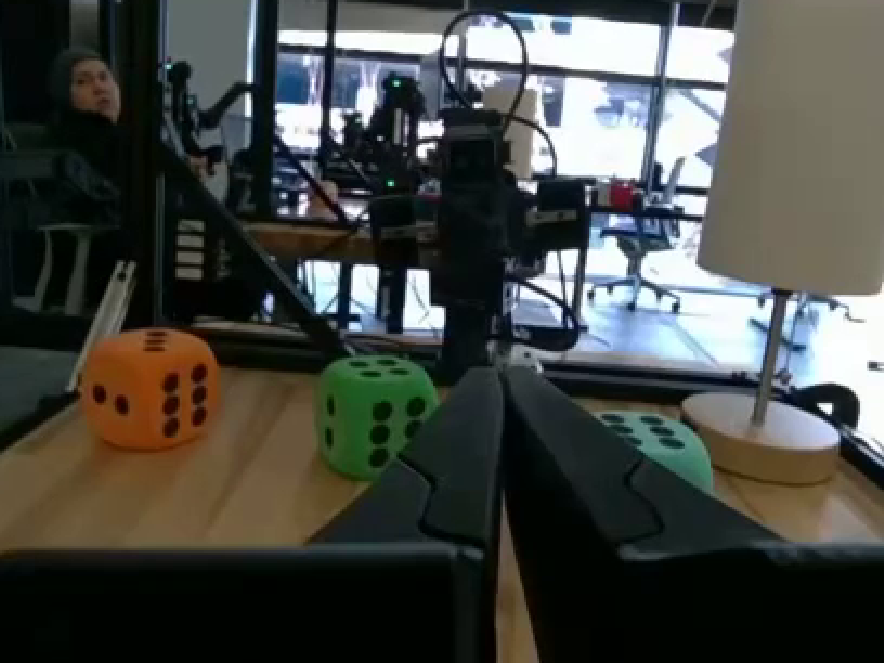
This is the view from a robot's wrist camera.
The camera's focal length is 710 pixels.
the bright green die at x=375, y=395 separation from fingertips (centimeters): 43.5
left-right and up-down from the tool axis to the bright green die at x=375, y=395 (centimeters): 6.6 to the left / 20.9 down
